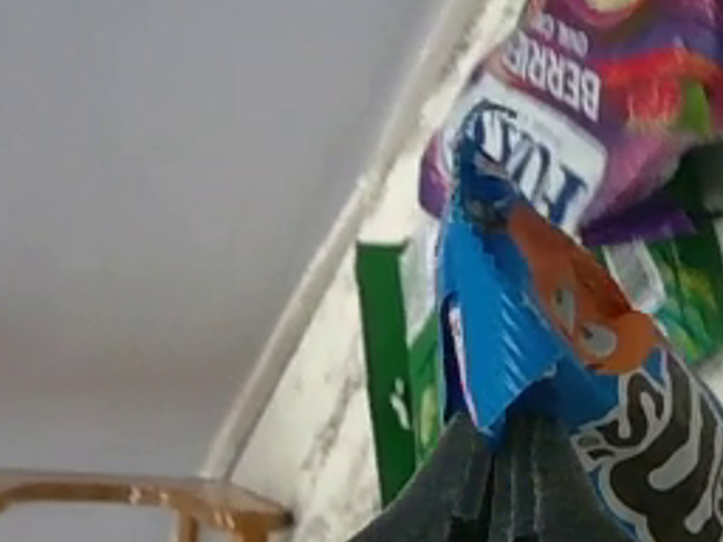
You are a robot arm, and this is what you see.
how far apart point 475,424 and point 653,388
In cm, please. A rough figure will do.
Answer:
roughly 4 cm
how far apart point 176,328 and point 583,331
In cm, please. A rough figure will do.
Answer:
roughly 56 cm
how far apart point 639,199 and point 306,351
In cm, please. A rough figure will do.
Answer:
roughly 39 cm
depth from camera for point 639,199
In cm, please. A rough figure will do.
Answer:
roughly 24 cm
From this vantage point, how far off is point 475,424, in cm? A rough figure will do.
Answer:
roughly 13 cm
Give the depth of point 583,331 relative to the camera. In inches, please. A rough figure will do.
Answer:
roughly 6 in
